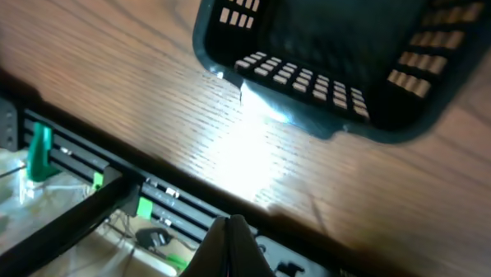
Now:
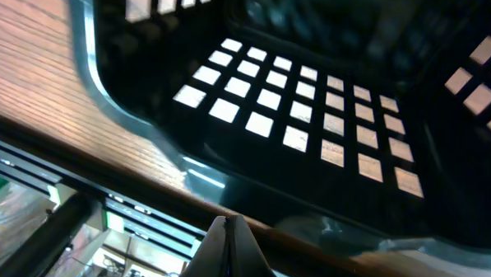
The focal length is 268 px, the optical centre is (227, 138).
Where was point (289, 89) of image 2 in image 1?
[295, 73]
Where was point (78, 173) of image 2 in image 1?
[125, 159]
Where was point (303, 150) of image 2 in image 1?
[304, 91]
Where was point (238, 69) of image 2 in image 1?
[266, 61]
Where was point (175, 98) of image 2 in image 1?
[236, 62]
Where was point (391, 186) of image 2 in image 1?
[351, 111]
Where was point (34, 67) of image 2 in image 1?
[113, 75]
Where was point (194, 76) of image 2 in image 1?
[243, 58]
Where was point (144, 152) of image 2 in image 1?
[181, 145]
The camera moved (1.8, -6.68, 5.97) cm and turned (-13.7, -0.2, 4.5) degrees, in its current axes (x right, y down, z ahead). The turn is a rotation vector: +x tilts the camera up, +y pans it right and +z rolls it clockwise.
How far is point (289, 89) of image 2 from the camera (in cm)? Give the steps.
In image 1: (295, 73)
Lens distortion: small
With the camera's turn undone = (295, 73) rotated by (13.7, 0.2, -4.5) degrees = (294, -7)
Disparity in y = -7 - 89 = -96 px
Pixels from centre = -7 - 138 = -145 px
Depth = (focal length * move down - pixels from centre * move ahead) / disparity = (268 * (-6.68) - (-145) * 5.97) / (-96) = (-1790.24 - (-865.65)) / (-96) = -924.59 / (-96) = 9.6 cm
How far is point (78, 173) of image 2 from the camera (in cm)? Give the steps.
In image 1: (125, 159)
Lens distortion: small
With the camera's turn undone = (125, 159) rotated by (13.7, 0.2, -4.5) degrees = (125, 103)
Disparity in y = 103 - 173 = -70 px
Pixels from centre = 103 - 138 = -35 px
Depth = (focal length * move down - pixels from centre * move ahead) / disparity = (268 * (-6.68) - (-35) * 5.97) / (-70) = (-1790.24 - (-208.95)) / (-70) = -1581.29 / (-70) = 22.6 cm
